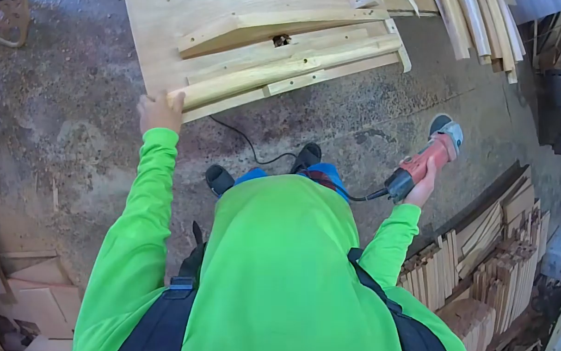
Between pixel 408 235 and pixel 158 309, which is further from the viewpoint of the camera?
pixel 408 235

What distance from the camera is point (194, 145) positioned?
54.01 inches

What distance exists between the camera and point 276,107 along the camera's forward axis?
4.790 feet

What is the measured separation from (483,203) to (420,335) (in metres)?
1.995

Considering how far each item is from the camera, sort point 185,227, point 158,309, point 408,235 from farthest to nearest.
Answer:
1. point 185,227
2. point 408,235
3. point 158,309

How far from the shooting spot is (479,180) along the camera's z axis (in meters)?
1.735

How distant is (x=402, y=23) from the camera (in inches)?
60.28

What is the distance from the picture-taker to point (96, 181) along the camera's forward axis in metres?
1.287

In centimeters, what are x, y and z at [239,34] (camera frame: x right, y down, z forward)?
(-9.2, -33.9, 62.3)

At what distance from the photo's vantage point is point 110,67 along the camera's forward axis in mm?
1257

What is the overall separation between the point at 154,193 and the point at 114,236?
0.350 ft

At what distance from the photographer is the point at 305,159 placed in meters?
1.513

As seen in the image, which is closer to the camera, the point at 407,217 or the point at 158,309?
the point at 158,309

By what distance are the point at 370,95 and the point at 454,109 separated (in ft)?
2.232

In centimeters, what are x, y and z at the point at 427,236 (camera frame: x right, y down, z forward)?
(98.2, 41.7, 168.3)

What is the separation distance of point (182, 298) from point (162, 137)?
339 mm

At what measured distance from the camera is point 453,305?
1589mm

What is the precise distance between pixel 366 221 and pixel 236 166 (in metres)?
0.780

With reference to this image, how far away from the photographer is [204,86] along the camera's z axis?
0.590m

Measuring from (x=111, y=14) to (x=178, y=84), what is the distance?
3.758ft

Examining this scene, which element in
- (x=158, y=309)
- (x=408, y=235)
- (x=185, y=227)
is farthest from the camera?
(x=185, y=227)

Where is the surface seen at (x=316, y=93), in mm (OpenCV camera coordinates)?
(198, -434, 1483)
